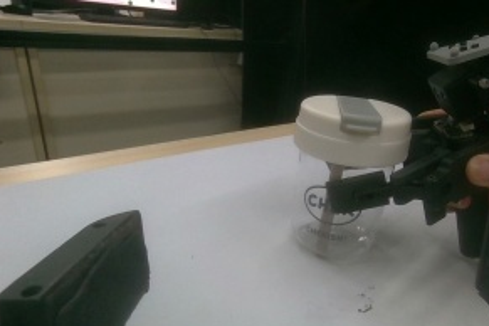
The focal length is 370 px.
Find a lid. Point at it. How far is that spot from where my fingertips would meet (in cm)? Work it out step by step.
Where the fingertips would meet: at (306, 226), depth ≈ 11.4 cm
Lid: at (353, 133), depth ≈ 23.1 cm
Ahead = object depth − fingertip depth = 23.1 − 11.4 = 11.7 cm
Right of the fingertips ≈ 4.0 cm
Down from the fingertips ≈ -5.1 cm
Total distance = √(ahead² + right² + down²) = √(11.7² + 4.0² + (-5.1)²) = 13.4 cm
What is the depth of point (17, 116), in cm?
123.7
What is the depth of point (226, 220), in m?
0.328
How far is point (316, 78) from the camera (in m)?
1.363
